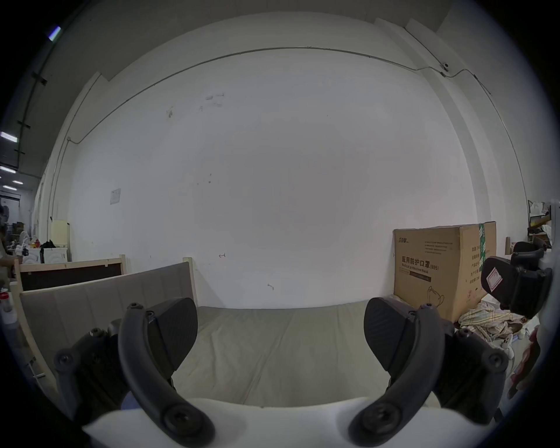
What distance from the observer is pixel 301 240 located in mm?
1084

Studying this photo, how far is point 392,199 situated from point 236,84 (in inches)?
67.95

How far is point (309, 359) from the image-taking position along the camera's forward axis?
1.679 feet

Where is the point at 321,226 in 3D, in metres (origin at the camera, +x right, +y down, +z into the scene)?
(0.277, 0.012, 1.082)

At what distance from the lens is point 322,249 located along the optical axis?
1.073 metres

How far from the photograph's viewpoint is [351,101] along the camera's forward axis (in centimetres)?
109.8

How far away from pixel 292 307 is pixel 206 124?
63.61 inches

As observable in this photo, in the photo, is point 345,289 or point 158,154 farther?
point 158,154

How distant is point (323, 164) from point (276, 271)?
0.809m

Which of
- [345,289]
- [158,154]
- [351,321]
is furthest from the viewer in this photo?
[158,154]

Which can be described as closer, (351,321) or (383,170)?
(351,321)

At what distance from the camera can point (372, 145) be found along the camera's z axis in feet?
3.548

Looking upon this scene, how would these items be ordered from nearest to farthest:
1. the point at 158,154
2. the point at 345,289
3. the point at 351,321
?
the point at 351,321
the point at 345,289
the point at 158,154

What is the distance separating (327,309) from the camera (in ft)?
3.172

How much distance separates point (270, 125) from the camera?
3.741 ft

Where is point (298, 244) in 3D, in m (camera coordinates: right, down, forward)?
(0.123, 0.132, 1.083)

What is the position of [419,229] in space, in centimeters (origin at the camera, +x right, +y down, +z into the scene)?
(82.8, 3.0, 76.2)

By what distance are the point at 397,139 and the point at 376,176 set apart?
46.8 centimetres

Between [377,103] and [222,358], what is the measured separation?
2.095 metres

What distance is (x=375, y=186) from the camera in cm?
107.2

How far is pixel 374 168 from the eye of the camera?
3.531 feet

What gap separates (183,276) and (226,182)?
726mm
